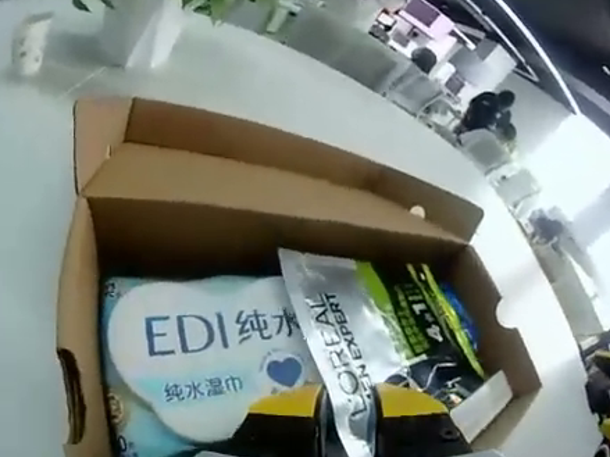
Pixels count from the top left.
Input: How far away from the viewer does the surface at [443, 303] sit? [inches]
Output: The surface at [443, 303] sits about 8.3 in away.
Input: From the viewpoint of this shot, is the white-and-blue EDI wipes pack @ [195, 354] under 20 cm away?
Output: Yep.
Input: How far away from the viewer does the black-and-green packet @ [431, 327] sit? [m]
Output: The camera is 0.182 m from the black-and-green packet @ [431, 327].
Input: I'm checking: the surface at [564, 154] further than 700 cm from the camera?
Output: Nope.
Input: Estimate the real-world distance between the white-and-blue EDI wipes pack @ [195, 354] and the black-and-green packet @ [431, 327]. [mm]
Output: approx 153 mm
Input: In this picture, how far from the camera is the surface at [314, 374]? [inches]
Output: 4.8 in from the camera.
